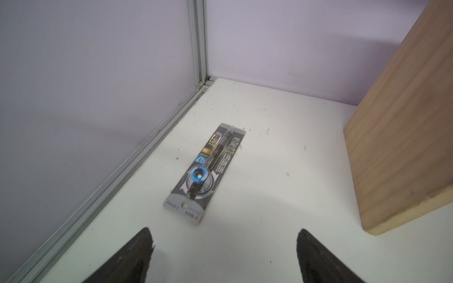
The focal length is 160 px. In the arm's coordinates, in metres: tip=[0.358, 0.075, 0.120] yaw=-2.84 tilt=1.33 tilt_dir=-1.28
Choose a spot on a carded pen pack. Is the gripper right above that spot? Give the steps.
Carded pen pack: pixel (206, 171)
Where the gripper would land: (220, 278)
Gap right in the picture: about -0.024 m
Gap up in the picture: about 0.114 m
Picture right, in the arm's axes = (cos(yaw), sin(yaw)) = (cos(-2.84), sin(-2.84)) = (-0.955, -0.297)
Picture up, in the arm's axes = (-sin(yaw), cos(yaw)) = (0.297, -0.955)
Move = gap right * picture right + gap up * picture up = -0.024 * (-0.955, -0.297) + 0.114 * (0.297, -0.955) = (0.057, -0.102) m
Target = tip + move = (0.358, 0.075) + (0.057, -0.102) = (0.415, -0.027) m
Length of the move = sqrt(0.057^2 + (-0.102)^2) = 0.117 m
Lined up (within 0.02 m)? 0.117 >= 0.02, so no
